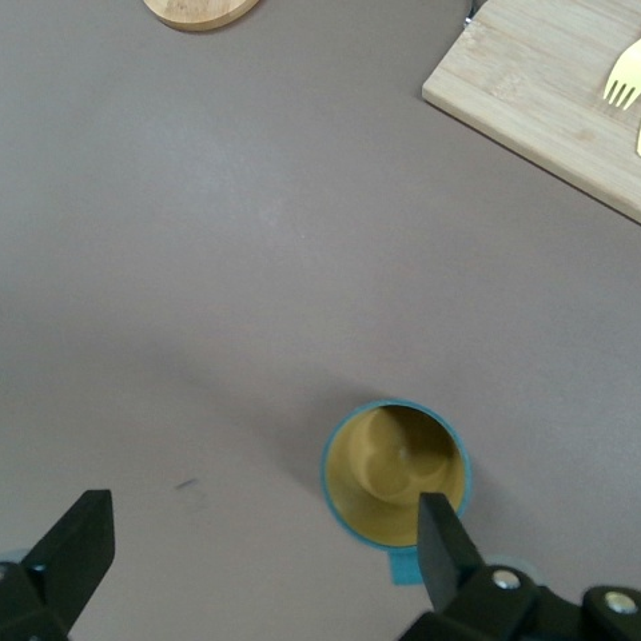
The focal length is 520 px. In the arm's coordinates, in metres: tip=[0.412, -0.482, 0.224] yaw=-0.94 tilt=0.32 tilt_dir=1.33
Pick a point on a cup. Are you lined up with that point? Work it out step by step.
Cup: pixel (393, 450)
Where the gripper would land: (347, 457)
Offset right in the picture: about 0.032 m
Offset up in the picture: about 0.003 m
Picture right, in the arm's axes = (cos(yaw), sin(yaw)) = (cos(-0.94), sin(-0.94)) = (0.590, -0.808)
Picture up, in the arm's axes = (-sin(yaw), cos(yaw)) = (0.808, 0.590)
Move = offset right * picture right + offset up * picture up = 0.032 * (0.590, -0.808) + 0.003 * (0.808, 0.590) = (0.021, -0.024) m
Goal = tip + move = (0.412, -0.482) + (0.021, -0.024) = (0.433, -0.506) m
Distance to move = sqrt(0.021^2 + (-0.024)^2) = 0.032 m
Lined up (within 0.02 m)? 0.032 >= 0.02, so no
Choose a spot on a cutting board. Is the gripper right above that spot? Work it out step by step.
Cutting board: pixel (524, 76)
Where the gripper would land: (347, 457)
Offset right in the picture: about 0.140 m
Offset up in the picture: about 0.274 m
Picture right, in the arm's axes = (cos(yaw), sin(yaw)) = (cos(-0.94), sin(-0.94)) = (0.590, -0.808)
Picture up, in the arm's axes = (-sin(yaw), cos(yaw)) = (0.808, 0.590)
Move = offset right * picture right + offset up * picture up = 0.140 * (0.590, -0.808) + 0.274 * (0.808, 0.590) = (0.304, 0.049) m
Goal = tip + move = (0.412, -0.482) + (0.304, 0.049) = (0.716, -0.433) m
Distance to move = sqrt(0.304^2 + 0.049^2) = 0.308 m
Lined up (within 0.02 m)? 0.308 >= 0.02, so no
